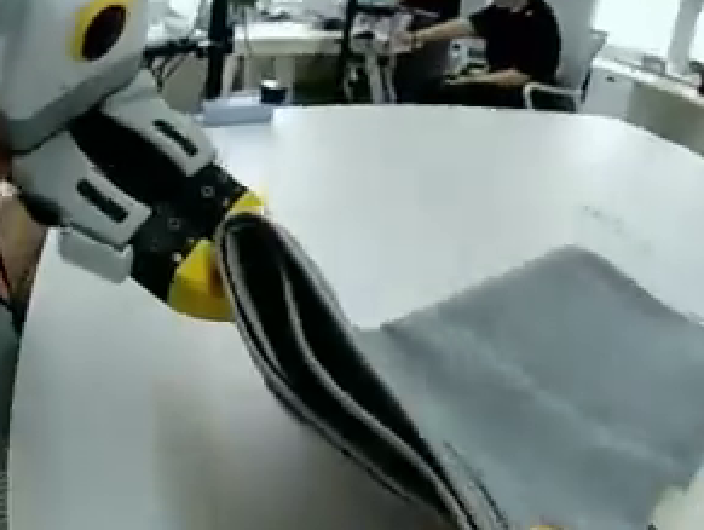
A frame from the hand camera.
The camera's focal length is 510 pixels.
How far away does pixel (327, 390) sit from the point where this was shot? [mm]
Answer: 155 mm
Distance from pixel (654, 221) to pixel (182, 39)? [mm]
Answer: 803 mm
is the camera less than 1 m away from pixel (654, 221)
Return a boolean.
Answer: true
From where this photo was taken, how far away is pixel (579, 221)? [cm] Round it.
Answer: 51 cm
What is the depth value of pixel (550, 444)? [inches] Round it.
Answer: 9 in
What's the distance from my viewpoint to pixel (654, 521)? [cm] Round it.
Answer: 19 cm
